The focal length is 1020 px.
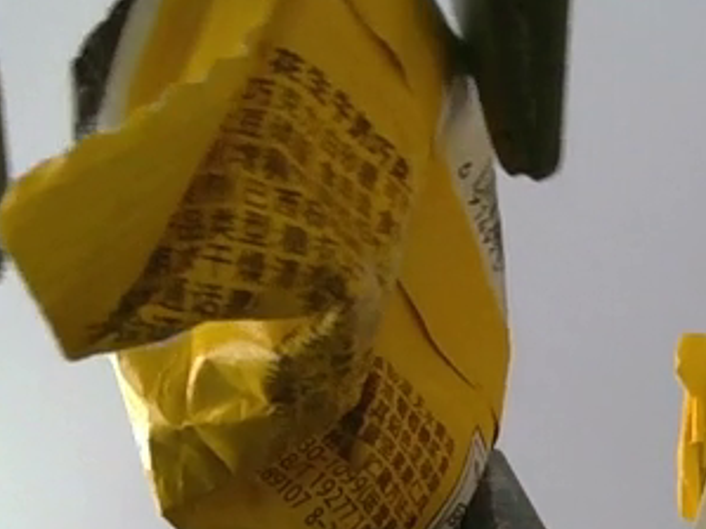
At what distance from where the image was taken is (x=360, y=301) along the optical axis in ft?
0.277

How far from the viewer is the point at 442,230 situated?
0.099 metres

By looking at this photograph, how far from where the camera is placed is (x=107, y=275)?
0.076 m

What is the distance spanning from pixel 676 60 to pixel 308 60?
0.557 m

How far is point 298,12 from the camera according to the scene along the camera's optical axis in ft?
0.262

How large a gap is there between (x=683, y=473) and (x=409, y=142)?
284mm

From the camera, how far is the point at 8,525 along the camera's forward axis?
0.722m

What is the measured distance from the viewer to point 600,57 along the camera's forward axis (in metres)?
0.614

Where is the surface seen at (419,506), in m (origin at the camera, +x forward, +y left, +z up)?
(0.100, -0.007, -0.024)

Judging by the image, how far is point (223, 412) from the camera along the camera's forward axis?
83 mm

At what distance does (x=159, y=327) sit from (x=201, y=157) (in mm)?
13

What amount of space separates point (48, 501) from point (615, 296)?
1.326 ft

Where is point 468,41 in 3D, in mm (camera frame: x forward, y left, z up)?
(88, -10, 19)

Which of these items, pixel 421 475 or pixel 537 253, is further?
pixel 537 253

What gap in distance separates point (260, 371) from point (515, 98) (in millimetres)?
32

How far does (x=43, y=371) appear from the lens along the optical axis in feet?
2.343

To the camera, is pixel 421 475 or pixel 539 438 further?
pixel 539 438

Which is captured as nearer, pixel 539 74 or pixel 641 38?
pixel 539 74

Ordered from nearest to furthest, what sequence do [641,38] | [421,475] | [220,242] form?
1. [220,242]
2. [421,475]
3. [641,38]

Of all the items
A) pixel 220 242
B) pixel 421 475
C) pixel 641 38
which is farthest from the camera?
pixel 641 38

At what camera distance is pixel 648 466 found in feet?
1.924

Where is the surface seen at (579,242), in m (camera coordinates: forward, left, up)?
(0.616, -0.141, 0.014)
